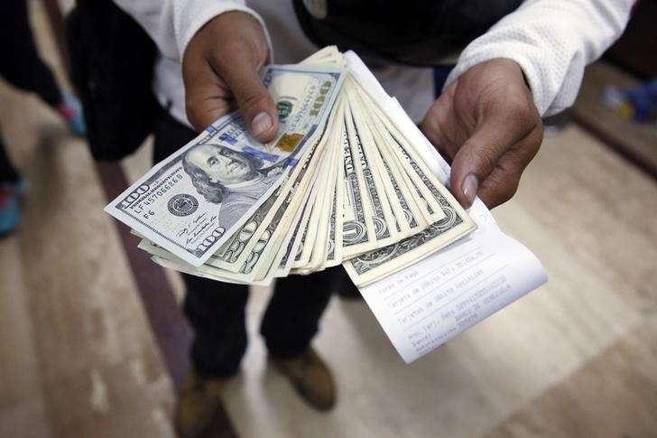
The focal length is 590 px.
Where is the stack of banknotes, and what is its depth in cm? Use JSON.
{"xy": [297, 191], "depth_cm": 32.9}
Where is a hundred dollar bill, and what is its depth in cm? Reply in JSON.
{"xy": [227, 168], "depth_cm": 33.8}
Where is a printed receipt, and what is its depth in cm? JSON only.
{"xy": [451, 268], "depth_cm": 30.5}
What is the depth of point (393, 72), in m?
0.384
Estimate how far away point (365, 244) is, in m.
0.307
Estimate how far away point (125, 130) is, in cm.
40.6
